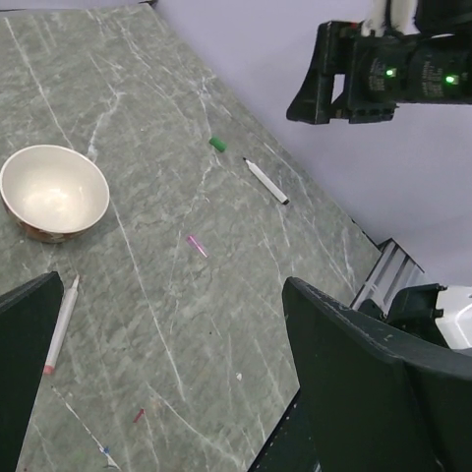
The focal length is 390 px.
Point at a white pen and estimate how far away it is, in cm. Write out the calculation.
Location: (73, 292)
Edge pixels: (45, 374), (77, 276)
Apparent size = sqrt((77 - 45)^2 + (374 - 276)^2) = 103 px
Physical size: about 11.0 cm
Depth = focal length * physical size / apparent size = 390 * 11.0 / 103 = 41.7 cm
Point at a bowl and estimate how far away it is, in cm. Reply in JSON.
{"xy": [53, 189], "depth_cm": 46.2}
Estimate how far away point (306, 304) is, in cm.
12.0
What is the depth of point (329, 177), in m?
0.790
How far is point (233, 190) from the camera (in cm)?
63.9
